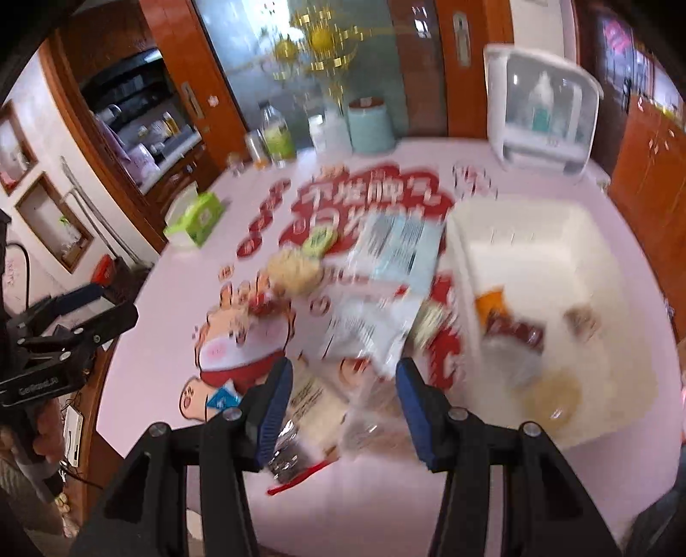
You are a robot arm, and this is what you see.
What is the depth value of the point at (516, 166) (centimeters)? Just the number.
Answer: 45.1
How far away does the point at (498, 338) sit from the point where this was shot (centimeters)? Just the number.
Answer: 25.9
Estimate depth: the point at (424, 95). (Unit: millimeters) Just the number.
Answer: 528
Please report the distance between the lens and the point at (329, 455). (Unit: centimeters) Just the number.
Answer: 25.1
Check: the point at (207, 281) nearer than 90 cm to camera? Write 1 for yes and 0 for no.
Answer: 1
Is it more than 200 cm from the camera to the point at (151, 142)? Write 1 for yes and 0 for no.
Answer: 0
